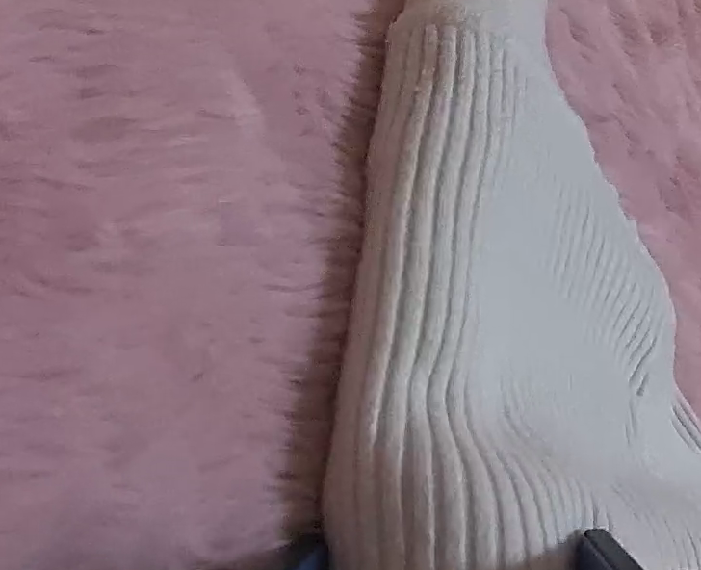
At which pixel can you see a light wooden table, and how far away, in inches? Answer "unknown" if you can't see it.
unknown
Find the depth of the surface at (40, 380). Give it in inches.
3.8in.
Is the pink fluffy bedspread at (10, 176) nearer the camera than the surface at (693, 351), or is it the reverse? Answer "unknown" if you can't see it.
The pink fluffy bedspread at (10, 176).
